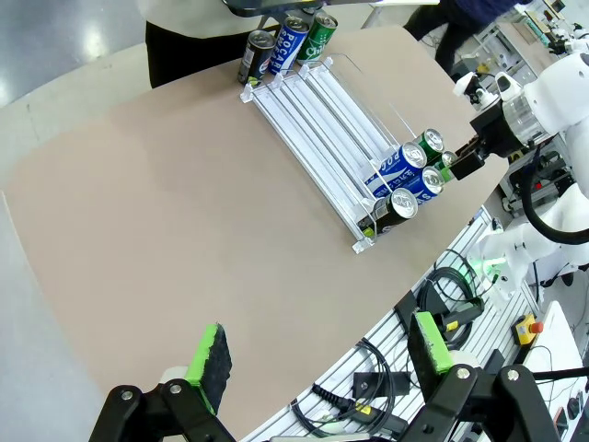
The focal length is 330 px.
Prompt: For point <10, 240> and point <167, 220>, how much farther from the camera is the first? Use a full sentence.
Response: Along the viewing axis, point <10, 240> lies beyond point <167, 220> by 21.7 inches.

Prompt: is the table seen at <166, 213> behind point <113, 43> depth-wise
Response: No.

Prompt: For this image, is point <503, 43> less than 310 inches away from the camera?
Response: Yes.

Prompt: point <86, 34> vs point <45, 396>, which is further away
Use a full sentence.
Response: Seen from the camera, of point <86, 34> and point <45, 396> the further one is point <86, 34>.

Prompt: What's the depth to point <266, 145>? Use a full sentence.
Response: The estimated depth of point <266, 145> from the camera is 23.9 inches.

